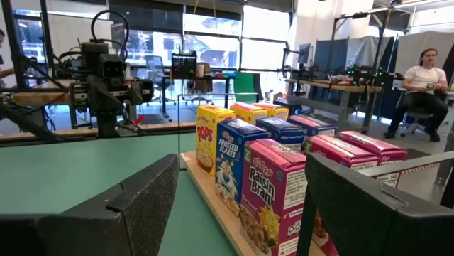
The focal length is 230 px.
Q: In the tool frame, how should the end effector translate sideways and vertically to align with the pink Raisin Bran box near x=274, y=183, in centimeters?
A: Right: 3.8 cm, down: 7.6 cm
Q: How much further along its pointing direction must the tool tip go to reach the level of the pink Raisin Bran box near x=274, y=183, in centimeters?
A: 9.9 cm
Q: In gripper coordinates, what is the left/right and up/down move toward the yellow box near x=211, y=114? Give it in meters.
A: Left: 0.037 m, down: 0.069 m
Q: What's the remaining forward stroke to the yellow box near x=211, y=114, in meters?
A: 0.313 m
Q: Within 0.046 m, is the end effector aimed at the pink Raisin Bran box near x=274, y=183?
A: No
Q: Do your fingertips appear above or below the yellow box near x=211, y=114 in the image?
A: Below
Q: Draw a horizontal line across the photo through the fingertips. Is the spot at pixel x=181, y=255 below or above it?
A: Below
